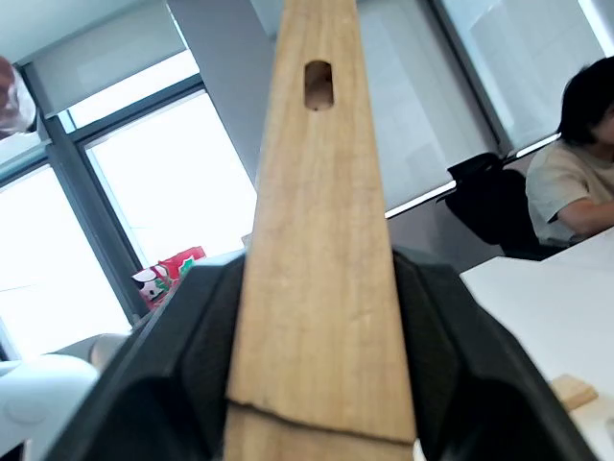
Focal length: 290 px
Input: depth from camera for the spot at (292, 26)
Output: 10.8 cm
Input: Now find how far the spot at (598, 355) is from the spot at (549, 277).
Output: 32.1 cm
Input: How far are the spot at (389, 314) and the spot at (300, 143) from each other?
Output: 5.8 cm
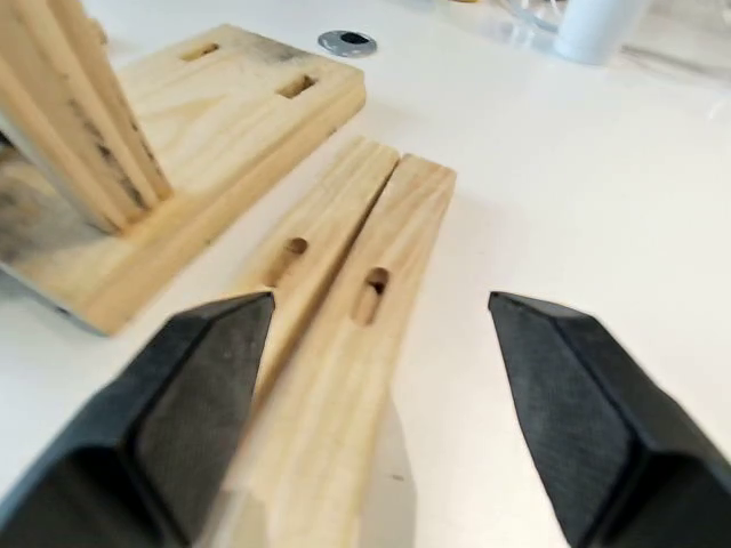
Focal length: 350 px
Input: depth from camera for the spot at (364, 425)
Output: 10.9 cm
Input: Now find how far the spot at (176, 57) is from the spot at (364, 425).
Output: 25.7 cm
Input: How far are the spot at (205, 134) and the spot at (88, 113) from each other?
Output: 7.4 cm
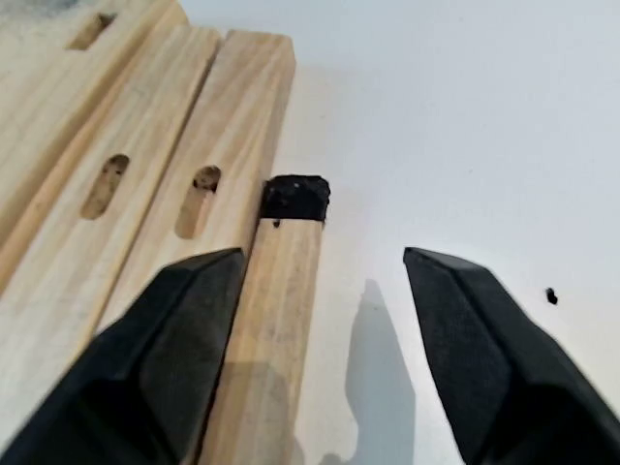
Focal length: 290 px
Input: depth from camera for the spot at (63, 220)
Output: 11.3 cm
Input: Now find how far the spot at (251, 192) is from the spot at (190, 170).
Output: 2.7 cm
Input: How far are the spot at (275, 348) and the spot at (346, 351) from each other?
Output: 2.6 cm
